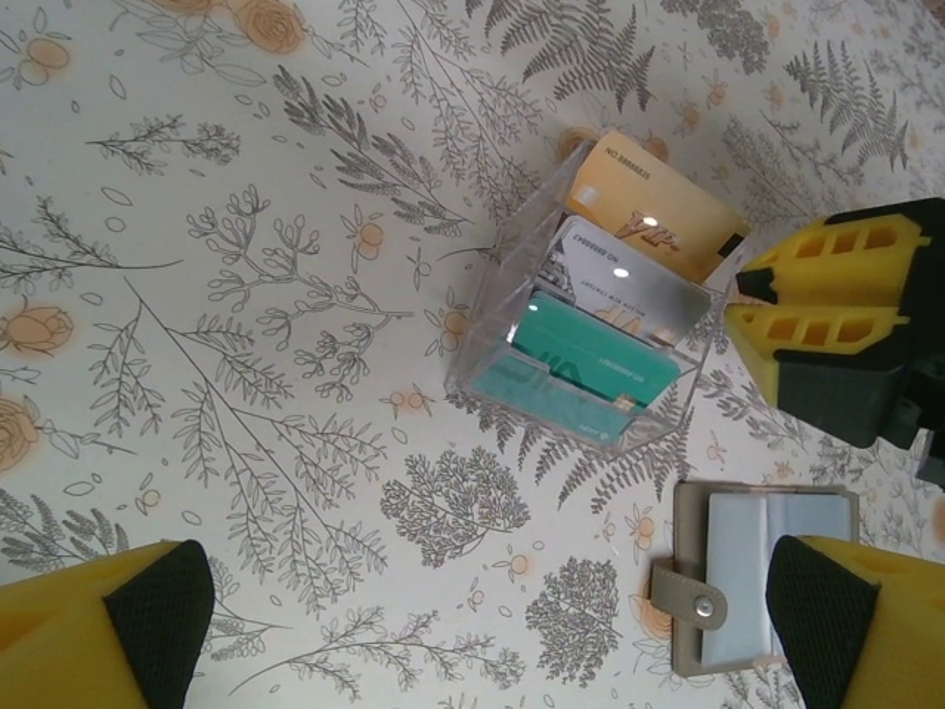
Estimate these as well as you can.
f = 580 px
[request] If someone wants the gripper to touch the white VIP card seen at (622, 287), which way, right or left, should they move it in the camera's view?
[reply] right
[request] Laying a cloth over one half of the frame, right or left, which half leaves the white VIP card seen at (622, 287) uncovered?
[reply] left
